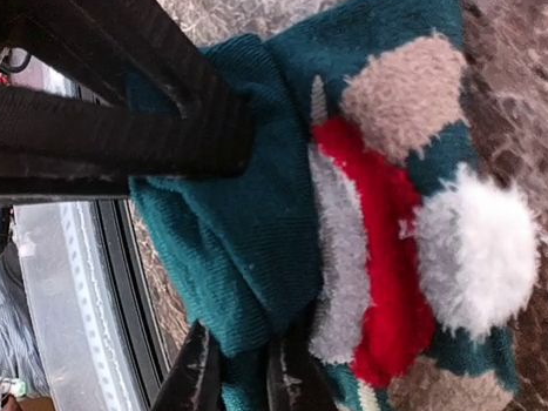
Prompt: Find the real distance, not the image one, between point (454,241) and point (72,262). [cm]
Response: ~26.0 cm

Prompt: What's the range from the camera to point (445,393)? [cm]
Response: ~6.8 cm

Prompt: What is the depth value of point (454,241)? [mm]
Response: ~64 mm

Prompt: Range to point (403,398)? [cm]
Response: ~7.4 cm

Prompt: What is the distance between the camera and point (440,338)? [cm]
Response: ~6.7 cm

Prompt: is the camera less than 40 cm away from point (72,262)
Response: Yep

